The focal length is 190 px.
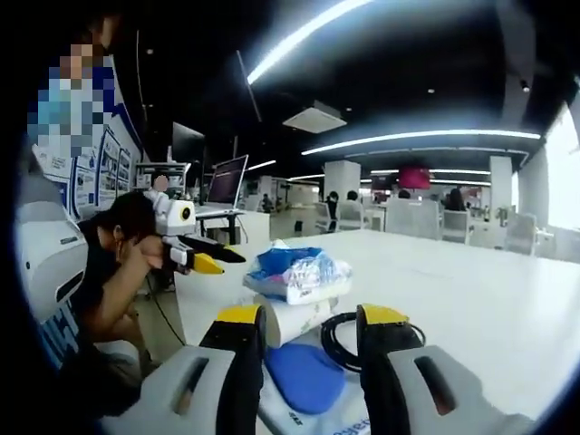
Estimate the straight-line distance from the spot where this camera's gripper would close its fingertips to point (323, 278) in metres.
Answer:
0.076

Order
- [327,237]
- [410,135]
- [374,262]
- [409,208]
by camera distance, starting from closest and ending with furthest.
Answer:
[374,262] < [327,237] < [409,208] < [410,135]

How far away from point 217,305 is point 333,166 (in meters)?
5.156

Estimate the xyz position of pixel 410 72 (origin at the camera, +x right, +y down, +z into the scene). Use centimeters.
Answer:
(147.6, -212.6, 184.4)

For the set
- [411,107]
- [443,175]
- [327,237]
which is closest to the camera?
[327,237]

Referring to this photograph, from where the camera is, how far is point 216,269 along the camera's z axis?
26.6 centimetres

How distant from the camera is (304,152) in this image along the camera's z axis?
5.160 meters

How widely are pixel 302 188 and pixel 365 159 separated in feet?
6.511

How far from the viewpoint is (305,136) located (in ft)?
14.946

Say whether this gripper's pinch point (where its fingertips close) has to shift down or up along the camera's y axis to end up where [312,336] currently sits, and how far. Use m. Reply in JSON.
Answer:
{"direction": "down", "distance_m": 0.103}

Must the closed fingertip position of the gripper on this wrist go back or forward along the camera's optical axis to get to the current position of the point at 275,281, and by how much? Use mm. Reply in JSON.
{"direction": "forward", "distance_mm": 66}

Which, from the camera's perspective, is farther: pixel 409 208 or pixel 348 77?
pixel 348 77

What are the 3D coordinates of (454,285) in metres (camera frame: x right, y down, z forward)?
(0.385, 0.169, 0.377)

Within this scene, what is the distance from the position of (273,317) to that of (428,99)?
12.284ft

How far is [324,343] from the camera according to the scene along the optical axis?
20.2 centimetres

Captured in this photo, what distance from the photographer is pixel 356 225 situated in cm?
337.7

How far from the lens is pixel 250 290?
38.7 centimetres

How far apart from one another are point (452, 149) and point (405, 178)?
2.043 meters

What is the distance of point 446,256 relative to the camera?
0.642 meters

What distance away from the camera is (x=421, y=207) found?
151.5 centimetres

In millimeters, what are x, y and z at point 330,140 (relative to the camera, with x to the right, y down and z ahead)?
(574, -2092, 4658)

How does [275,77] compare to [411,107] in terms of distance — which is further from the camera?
[411,107]

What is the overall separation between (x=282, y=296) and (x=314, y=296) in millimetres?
36

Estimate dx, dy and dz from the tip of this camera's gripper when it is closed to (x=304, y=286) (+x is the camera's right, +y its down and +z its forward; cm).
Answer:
(-1.5, 1.2, 5.9)

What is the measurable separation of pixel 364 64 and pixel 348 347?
295.0 cm

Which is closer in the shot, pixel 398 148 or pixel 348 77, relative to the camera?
pixel 348 77

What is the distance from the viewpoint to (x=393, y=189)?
363.8 cm
